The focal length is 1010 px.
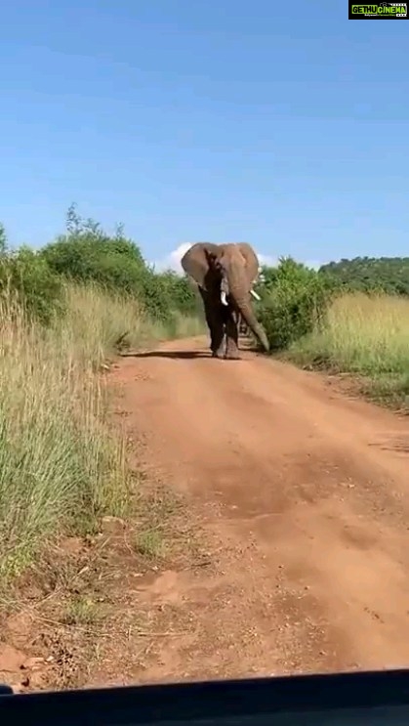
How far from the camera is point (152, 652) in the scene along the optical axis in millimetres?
4539

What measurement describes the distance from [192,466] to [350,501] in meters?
1.82

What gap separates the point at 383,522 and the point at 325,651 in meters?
2.21

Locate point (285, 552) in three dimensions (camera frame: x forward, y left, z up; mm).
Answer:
(6020, -481, -1125)

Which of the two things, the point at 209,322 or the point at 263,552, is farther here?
the point at 209,322

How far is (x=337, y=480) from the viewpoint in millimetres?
7930

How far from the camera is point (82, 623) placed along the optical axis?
188 inches

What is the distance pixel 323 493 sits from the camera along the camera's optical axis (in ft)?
24.6

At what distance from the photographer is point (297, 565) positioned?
227 inches

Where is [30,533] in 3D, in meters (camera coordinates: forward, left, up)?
(5.27, 0.90, -0.88)

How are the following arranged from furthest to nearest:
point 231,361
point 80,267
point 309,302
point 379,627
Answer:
point 80,267 > point 309,302 > point 231,361 > point 379,627

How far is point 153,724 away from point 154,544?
14.4 ft

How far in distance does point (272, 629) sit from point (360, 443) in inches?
193

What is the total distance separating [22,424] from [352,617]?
7.25 feet

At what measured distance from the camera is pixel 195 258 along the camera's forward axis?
2014 cm

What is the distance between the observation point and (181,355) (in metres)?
20.4

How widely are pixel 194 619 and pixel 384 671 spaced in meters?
3.08

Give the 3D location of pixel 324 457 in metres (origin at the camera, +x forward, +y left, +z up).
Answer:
(8.84, -1.05, -0.83)

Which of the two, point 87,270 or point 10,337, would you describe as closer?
point 10,337

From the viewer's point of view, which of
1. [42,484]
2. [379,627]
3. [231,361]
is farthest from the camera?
[231,361]

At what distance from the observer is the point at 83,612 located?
16.0 ft

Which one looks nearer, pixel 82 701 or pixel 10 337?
pixel 82 701

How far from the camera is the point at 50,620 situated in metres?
4.78
